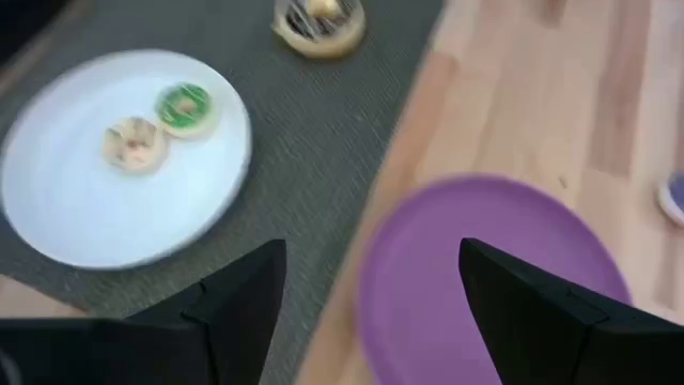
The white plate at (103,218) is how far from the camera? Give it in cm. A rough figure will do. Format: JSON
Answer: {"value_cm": 28}
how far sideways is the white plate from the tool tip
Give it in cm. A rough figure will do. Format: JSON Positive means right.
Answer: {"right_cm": -20}
